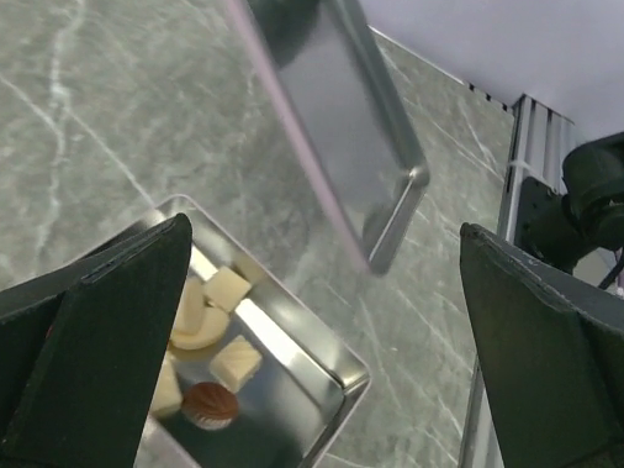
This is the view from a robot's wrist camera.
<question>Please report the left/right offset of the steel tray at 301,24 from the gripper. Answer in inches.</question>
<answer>left 0.7 inches</answer>
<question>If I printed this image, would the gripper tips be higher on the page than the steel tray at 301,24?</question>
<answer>no</answer>
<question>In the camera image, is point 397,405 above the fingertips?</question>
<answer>no</answer>
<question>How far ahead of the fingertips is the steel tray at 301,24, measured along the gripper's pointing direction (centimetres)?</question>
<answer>roughly 14.8 centimetres</answer>
